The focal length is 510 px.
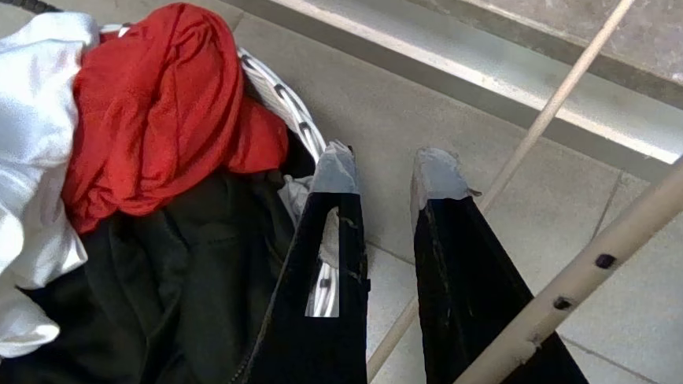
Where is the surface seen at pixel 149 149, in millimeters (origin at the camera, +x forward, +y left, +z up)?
(387, 146, 32)

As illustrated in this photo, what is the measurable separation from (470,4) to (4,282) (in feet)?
1.439

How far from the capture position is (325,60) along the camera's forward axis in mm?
779

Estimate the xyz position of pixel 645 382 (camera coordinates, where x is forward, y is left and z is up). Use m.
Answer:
(0.633, -0.377, -0.237)

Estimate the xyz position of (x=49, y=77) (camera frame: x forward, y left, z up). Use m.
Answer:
(0.399, 0.229, 0.090)

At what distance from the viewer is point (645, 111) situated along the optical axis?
0.539 meters

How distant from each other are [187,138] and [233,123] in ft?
0.143

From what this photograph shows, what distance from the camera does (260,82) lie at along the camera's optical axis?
0.420m

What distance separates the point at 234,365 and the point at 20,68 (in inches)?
11.18

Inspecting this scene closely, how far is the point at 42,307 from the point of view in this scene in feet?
1.420

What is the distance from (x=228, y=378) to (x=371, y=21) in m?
0.463

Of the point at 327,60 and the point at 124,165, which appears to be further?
the point at 327,60

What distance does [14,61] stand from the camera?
39.6cm

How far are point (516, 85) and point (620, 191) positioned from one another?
8.13 inches

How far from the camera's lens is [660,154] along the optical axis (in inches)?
23.16

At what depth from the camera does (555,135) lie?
2.208 feet

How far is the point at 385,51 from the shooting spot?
69.5cm

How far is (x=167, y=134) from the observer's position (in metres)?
0.386

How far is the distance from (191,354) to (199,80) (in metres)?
0.209

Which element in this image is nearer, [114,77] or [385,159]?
[114,77]

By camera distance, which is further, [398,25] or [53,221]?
[398,25]
